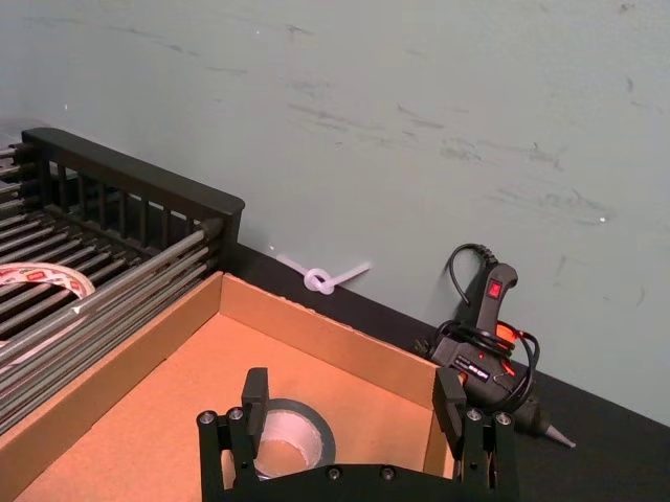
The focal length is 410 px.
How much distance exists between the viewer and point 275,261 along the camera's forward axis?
0.440 metres

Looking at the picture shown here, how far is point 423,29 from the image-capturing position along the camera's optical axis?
30.0 cm

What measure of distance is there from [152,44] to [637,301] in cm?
48.5

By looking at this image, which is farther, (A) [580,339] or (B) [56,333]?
(A) [580,339]

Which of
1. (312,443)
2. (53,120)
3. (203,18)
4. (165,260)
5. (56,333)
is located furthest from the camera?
(53,120)

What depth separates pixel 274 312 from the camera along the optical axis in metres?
0.327

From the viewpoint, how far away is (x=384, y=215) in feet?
1.225

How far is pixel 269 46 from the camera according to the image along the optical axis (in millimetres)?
351

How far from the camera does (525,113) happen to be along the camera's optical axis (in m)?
0.296

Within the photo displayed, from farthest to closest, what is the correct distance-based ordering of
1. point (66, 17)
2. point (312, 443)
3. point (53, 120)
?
point (53, 120), point (66, 17), point (312, 443)

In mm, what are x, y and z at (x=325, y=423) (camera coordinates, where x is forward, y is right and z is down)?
(243, -7, 98)

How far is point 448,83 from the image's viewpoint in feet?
1.010

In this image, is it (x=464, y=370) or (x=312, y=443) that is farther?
(x=464, y=370)

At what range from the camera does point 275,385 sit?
0.296 meters

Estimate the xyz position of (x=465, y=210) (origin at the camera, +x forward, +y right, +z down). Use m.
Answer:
(0.342, 0.106, -0.039)

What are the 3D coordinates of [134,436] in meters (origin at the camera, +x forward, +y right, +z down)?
(0.238, -0.118, 0.105)

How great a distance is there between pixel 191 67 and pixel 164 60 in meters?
0.032

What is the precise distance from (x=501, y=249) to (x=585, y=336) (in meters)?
0.103

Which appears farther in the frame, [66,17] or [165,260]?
[66,17]

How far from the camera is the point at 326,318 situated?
31.5 centimetres

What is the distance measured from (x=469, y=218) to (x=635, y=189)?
11.6cm

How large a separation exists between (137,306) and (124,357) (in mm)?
32

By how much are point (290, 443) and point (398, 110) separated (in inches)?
10.19
